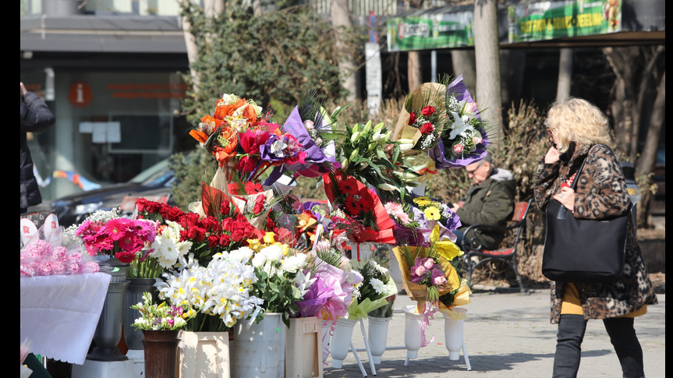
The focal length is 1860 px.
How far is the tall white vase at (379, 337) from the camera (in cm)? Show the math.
Opposite edges: (379, 317), (376, 364)
True size ≈ 33.3 cm
Size in pixels = √((379 − 376)² + (364 − 317)²) = 47 px
Depth = focal length × true size ÷ size in pixels = 1860 × 33.3 ÷ 47 = 1317.8 cm
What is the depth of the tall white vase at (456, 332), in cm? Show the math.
Opposite edges: (454, 308), (455, 360)
True size ≈ 37.5 cm
Size in pixels = √((455 − 454)² + (360 − 308)²) = 52 px
Depth = focal length × true size ÷ size in pixels = 1860 × 37.5 ÷ 52 = 1341.3 cm
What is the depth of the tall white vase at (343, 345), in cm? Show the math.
Opposite edges: (347, 318), (332, 367)
True size ≈ 35.6 cm
Size in pixels = √((347 − 332)² + (367 − 318)²) = 51 px
Depth = focal length × true size ÷ size in pixels = 1860 × 35.6 ÷ 51 = 1298.4 cm
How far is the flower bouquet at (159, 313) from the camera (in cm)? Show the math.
Opposite edges: (131, 307), (183, 307)
True size ≈ 27.4 cm
Size in pixels = 183 − 131 = 52 px
Depth = focal length × true size ÷ size in pixels = 1860 × 27.4 ÷ 52 = 980.1 cm
